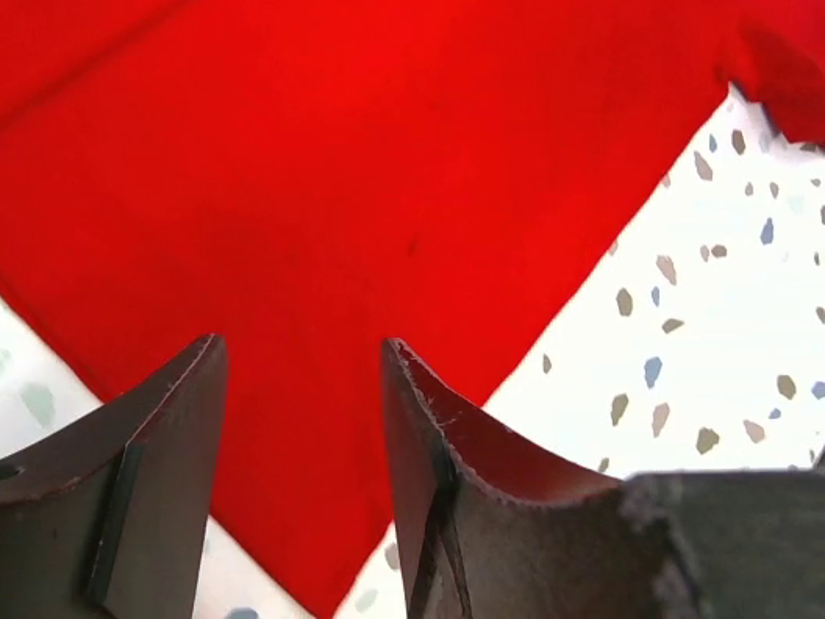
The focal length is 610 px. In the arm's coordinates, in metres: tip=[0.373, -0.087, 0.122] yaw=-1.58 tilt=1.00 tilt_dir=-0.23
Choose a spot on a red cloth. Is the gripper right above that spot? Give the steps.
Red cloth: pixel (310, 114)
Where the gripper would land: (224, 339)
Offset right in the picture ≈ 0.035 m
Offset up in the picture ≈ 0.100 m
Picture right, in the arm's axes = (cos(yaw), sin(yaw)) = (cos(-1.58), sin(-1.58)) = (-0.009, -1.000)
Picture up, in the arm's axes = (-sin(yaw), cos(yaw)) = (1.000, -0.009)
Move = offset right · picture right + offset up · picture up = 0.035 · (-0.009, -1.000) + 0.100 · (1.000, -0.009) = (0.100, -0.036) m
New position = tip + move = (0.373, -0.087) + (0.100, -0.036) = (0.473, -0.123) m
Distance to move = √(0.100² + (-0.036)²) = 0.106 m
Lined up (within 0.02 m)? 0.106 ≥ 0.02, so no
